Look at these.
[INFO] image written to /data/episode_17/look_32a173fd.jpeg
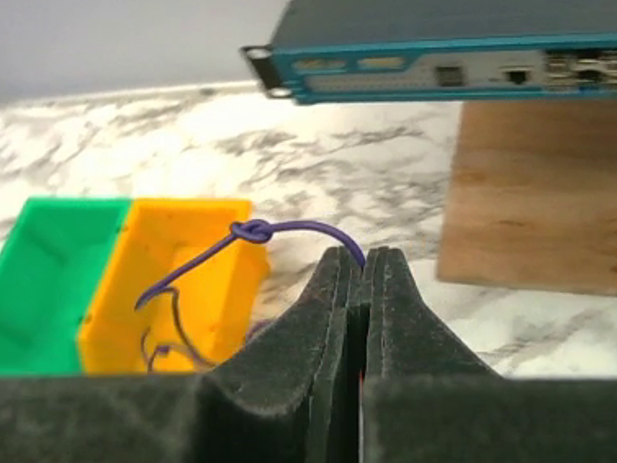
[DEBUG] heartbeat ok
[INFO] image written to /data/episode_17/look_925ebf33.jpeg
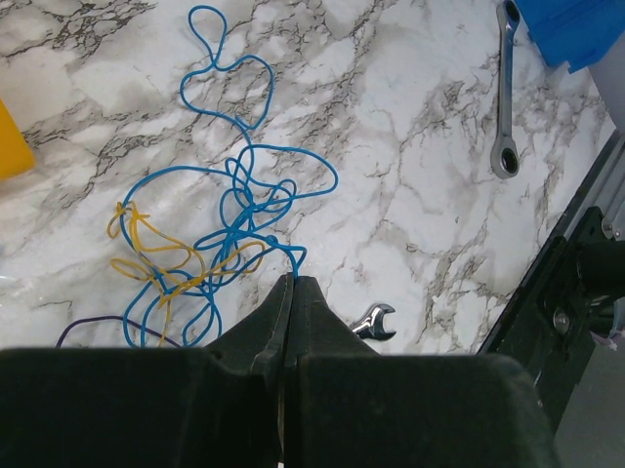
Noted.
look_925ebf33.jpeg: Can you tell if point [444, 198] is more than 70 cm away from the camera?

No.

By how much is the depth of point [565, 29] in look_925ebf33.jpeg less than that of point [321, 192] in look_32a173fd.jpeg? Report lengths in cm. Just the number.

21

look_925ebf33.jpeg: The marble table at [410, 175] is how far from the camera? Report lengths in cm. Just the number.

34

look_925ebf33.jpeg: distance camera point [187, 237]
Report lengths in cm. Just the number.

24

